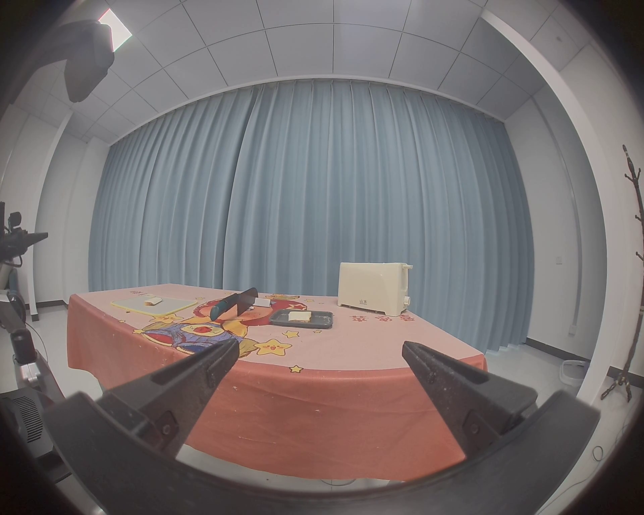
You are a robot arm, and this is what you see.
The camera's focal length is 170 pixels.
Prompt: Say the depth of the spot at (248,252). Roughly is fine.
Response: around 1.3 m

Prompt: Given 0.25 m, is the toaster at (372,286) nearer the camera than that?
Response: no

Prompt: Estimate how far from the lens the spot at (316,249) is. Roughly is fine.
Response: around 1.3 m

Prompt: From this vantage point, how far off is the spot at (276,181)? Roughly is fine.
Response: around 1.3 m

Prompt: What's the camera's distance to the spot at (198,146)? Roughly is fine.
Response: around 1.4 m

